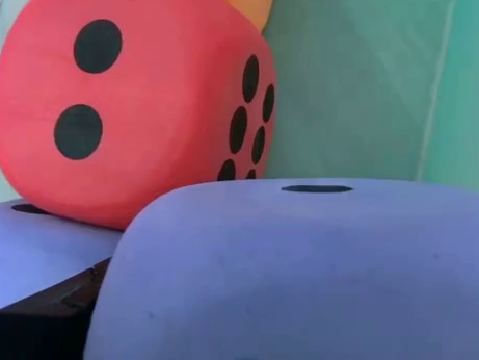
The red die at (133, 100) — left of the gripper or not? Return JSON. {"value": true}
